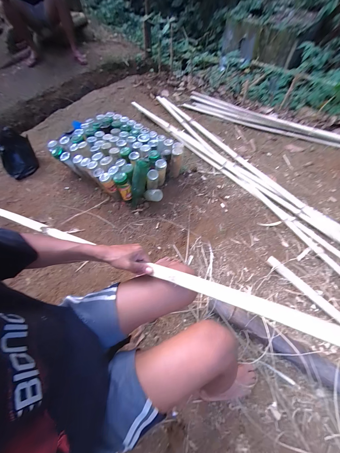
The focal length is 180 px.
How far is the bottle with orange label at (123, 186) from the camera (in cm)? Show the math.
Edge pixels: (118, 172), (130, 200)
Real size ~ 16.4 cm
Size in pixels = sqrt((130 - 118)**2 + (200 - 172)**2) = 30 px
Distance from the camera = focal length * real size / size in pixels = 180 * 16.4 / 30 = 98.4 cm
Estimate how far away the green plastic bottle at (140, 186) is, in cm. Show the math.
Edge pixels: (142, 159), (134, 207)
Real size ~ 26.5 cm
Size in pixels = sqrt((142 - 134)**2 + (207 - 159)**2) = 49 px
Distance from the camera = focal length * real size / size in pixels = 180 * 26.5 / 49 = 97.3 cm
